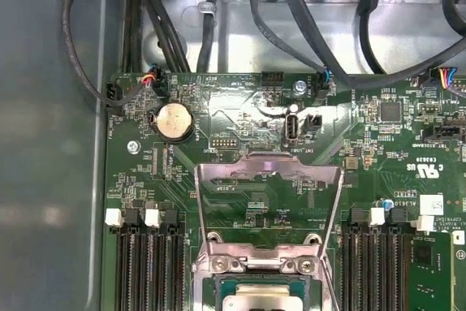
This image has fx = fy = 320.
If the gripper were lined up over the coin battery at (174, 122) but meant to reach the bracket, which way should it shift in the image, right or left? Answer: Right.
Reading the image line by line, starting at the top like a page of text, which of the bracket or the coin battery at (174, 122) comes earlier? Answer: The coin battery.
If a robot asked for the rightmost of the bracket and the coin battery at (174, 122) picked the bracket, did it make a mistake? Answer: No.
